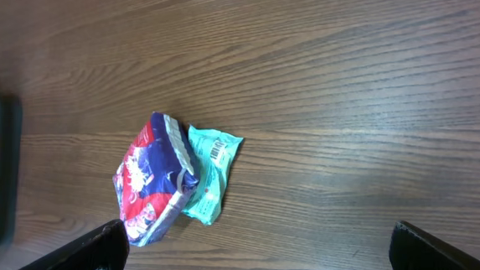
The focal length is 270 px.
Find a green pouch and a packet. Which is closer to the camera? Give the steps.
Green pouch: pixel (214, 144), depth ≈ 36.4 cm
Packet: pixel (156, 179), depth ≈ 30.8 cm
Depths: 30.8 < 36.4
Closer to the camera: packet
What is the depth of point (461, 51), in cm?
27.5
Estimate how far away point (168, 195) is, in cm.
30.2
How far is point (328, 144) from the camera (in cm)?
32.5
